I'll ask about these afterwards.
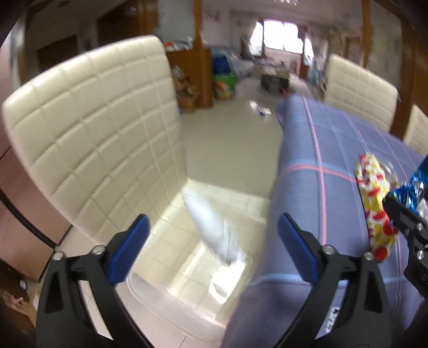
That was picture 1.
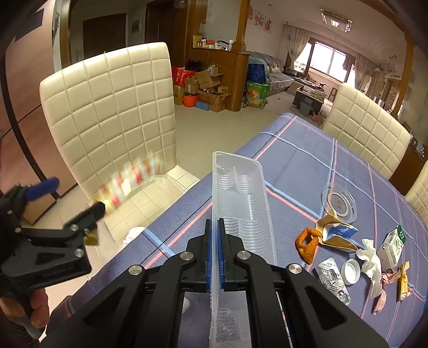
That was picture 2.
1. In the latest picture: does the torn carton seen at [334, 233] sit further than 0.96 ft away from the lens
No.
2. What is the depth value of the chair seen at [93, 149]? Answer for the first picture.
0.8 ft.
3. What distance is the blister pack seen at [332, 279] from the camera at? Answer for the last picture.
0.4 ft.
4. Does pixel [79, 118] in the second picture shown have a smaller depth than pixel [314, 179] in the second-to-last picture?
No.
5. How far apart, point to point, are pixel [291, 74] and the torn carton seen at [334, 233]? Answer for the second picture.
18.6 ft.
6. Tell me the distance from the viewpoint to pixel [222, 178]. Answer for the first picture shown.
4.1 ft.
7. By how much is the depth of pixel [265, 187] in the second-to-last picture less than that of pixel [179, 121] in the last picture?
2.2 ft.
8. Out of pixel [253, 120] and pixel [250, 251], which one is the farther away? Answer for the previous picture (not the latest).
Pixel [253, 120].
